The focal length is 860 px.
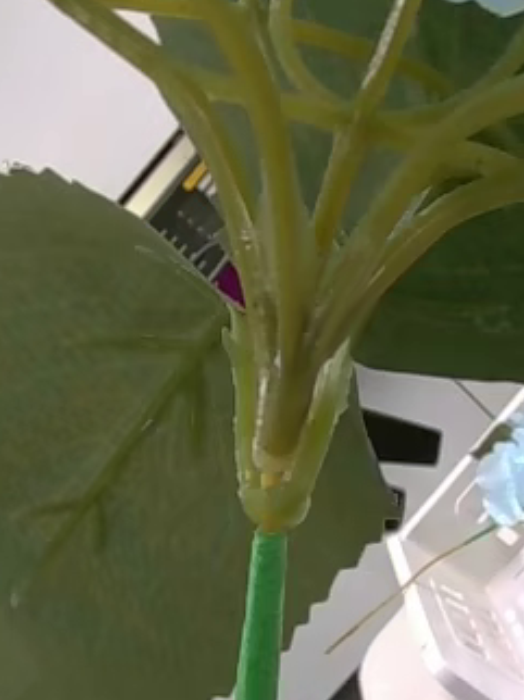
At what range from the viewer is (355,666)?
2665 mm

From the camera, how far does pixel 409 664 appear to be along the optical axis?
3.013ft

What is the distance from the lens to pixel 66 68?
2207 mm

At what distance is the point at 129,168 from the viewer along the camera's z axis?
226.8 centimetres

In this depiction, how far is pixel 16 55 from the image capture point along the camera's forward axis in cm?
219.3

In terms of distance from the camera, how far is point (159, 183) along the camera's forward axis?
206.1 centimetres

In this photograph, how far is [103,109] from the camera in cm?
223.4
